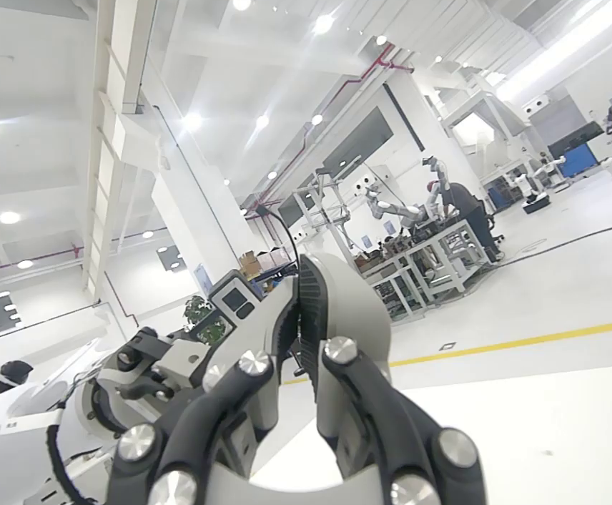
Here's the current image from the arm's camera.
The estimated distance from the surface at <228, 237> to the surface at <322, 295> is 14 feet.
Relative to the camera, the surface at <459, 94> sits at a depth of 21 feet.
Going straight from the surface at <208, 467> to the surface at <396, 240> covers 15 feet.
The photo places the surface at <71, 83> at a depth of 11 feet.
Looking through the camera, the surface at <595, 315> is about 7 feet away.
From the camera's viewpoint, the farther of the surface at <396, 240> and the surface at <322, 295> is the surface at <396, 240>.
